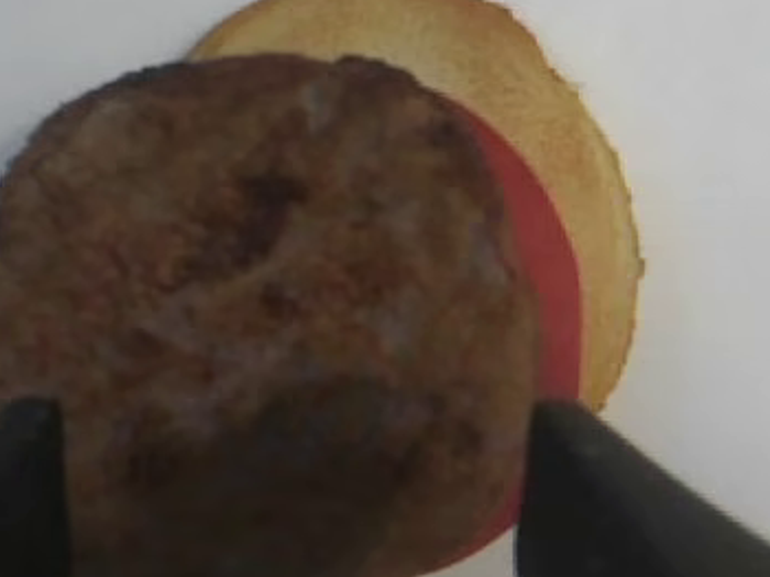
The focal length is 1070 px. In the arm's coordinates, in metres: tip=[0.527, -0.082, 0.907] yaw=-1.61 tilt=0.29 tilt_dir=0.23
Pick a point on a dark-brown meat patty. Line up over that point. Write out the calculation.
Dark-brown meat patty: pixel (240, 338)
Going straight down, the gripper lands at: (312, 407)
Gap right in the picture ≈ -0.010 m
Gap up in the picture ≈ 0.011 m
Picture right, in the arm's axes = (cos(yaw), sin(yaw)) = (cos(-1.61), sin(-1.61)) = (-0.039, -0.999)
Picture up, in the arm's axes = (-sin(yaw), cos(yaw)) = (0.999, -0.039)
Move = gap right * picture right + gap up * picture up = -0.010 * (-0.039, -0.999) + 0.011 * (0.999, -0.039) = (0.011, 0.010) m
Goal = tip + move = (0.527, -0.082) + (0.011, 0.010) = (0.538, -0.072) m
Distance to move = sqrt(0.011^2 + 0.010^2) = 0.015 m
Lined up to begin with (within 0.02 m)? 0.015 < 0.02, so yes
